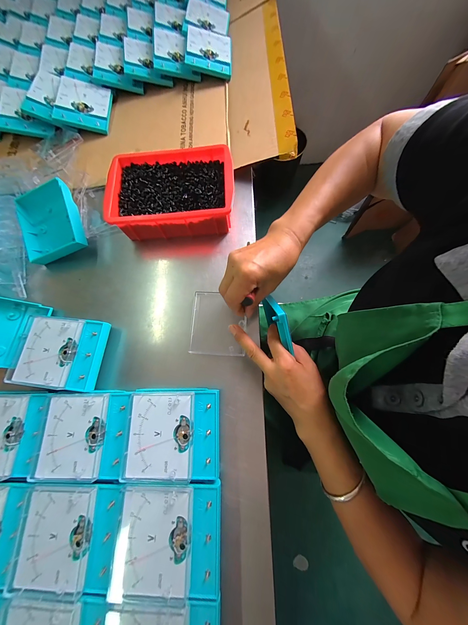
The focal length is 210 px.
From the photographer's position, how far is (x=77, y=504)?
243mm

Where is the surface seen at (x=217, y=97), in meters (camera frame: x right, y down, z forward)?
(-0.035, -0.455, 0.440)

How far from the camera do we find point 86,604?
22.1 centimetres

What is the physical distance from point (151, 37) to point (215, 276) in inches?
23.40

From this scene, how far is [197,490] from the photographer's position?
242mm

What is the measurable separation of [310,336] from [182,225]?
310mm

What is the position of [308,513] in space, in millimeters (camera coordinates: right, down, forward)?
(330, 896, 926)

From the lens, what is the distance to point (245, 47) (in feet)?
1.514

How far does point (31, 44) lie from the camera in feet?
1.575

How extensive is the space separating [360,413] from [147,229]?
38.7 centimetres

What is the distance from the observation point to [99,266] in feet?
1.243

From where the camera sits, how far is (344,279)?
113.2cm

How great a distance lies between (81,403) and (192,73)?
656mm

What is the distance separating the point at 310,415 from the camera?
0.259 meters

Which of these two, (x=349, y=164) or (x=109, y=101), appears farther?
(x=109, y=101)

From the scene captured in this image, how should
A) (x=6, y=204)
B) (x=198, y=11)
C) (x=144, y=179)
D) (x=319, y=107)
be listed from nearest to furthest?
(x=144, y=179), (x=6, y=204), (x=198, y=11), (x=319, y=107)

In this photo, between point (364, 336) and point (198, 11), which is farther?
point (198, 11)

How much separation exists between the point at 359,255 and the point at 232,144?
101.4cm

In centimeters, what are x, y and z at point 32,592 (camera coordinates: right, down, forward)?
(-21.6, 30.0, 22.3)

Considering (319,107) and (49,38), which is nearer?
(49,38)

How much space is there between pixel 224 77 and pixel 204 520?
0.770 metres

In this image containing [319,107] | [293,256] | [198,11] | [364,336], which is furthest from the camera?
[319,107]

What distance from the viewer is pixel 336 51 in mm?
828
